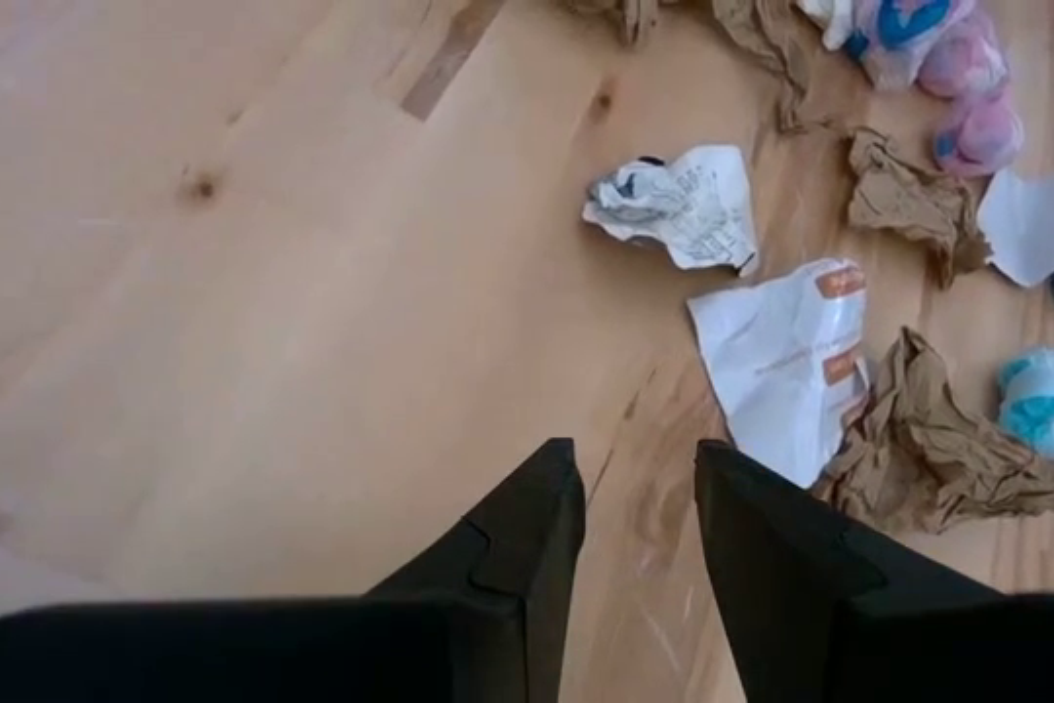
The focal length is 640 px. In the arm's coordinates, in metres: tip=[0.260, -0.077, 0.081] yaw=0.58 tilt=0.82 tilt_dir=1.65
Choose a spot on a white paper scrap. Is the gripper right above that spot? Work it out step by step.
White paper scrap: at (680, 204)
Where the gripper would land: (483, 517)
Offset right in the picture ~ 0.061 m
Offset up in the picture ~ 0.111 m
Picture right, in the arm's axes = (cos(yaw), sin(yaw)) = (cos(0.58), sin(0.58)) = (0.836, 0.548)
Picture up, in the arm's axes = (-sin(yaw), cos(yaw)) = (-0.548, 0.836)
Move = offset right * picture right + offset up * picture up = 0.061 * (0.836, 0.548) + 0.111 * (-0.548, 0.836) = (-0.010, 0.126) m
Target = tip + move = (0.260, -0.077) + (-0.010, 0.126) = (0.250, 0.049) m
Length of the move = sqrt((-0.010)**2 + 0.126**2) = 0.126 m
Lined up (within 0.02 m)? 0.126 >= 0.02, so no
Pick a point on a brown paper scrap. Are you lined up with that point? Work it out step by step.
Brown paper scrap: at (926, 471)
Where the gripper would land: (483, 517)
Offset right in the picture ~ 0.158 m
Offset up in the picture ~ 0.019 m
Picture right, in the arm's axes = (cos(yaw), sin(yaw)) = (cos(0.58), sin(0.58)) = (0.836, 0.548)
Picture up, in the arm's axes = (-sin(yaw), cos(yaw)) = (-0.548, 0.836)
Move = offset right * picture right + offset up * picture up = 0.158 * (0.836, 0.548) + 0.019 * (-0.548, 0.836) = (0.122, 0.102) m
Target = tip + move = (0.260, -0.077) + (0.122, 0.102) = (0.382, 0.025) m
Length of the move = sqrt(0.122**2 + 0.102**2) = 0.159 m
Lined up (within 0.02 m)? 0.159 >= 0.02, so no
